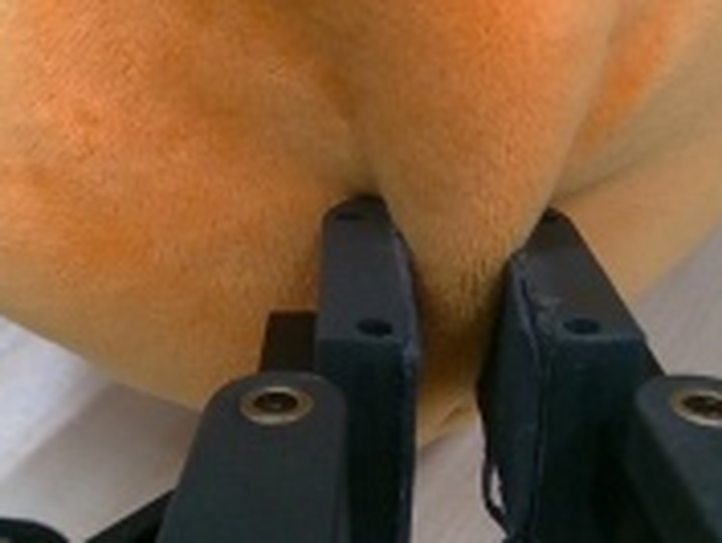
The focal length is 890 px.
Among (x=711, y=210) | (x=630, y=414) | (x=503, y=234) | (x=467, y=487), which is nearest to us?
(x=630, y=414)

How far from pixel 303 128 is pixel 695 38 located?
0.045 m

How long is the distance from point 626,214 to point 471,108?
0.141ft

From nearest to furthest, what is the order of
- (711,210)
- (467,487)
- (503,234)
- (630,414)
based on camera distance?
(630,414) < (503,234) < (711,210) < (467,487)

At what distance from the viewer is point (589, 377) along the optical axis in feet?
0.252

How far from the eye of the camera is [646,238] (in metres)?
0.127

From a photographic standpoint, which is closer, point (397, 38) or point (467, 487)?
point (397, 38)

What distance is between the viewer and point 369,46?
0.296ft

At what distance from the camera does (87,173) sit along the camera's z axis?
0.328ft

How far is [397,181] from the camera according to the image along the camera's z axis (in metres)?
0.094

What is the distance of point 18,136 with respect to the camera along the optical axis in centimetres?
10.1

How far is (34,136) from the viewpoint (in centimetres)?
10.0

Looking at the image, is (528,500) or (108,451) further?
(108,451)

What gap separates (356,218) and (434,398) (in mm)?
23

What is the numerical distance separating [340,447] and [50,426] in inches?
4.37

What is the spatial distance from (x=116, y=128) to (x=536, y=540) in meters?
0.062

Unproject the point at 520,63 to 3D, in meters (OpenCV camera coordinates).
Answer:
(0.016, -0.021, 0.089)

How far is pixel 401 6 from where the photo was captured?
0.304 feet

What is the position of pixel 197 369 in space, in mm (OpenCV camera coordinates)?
(-20, 12, 112)

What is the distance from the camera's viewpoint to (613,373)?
0.252 feet

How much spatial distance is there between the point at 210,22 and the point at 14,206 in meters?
0.032

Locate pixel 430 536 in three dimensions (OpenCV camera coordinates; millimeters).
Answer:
(12, 45, 155)

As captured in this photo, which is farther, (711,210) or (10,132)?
(711,210)
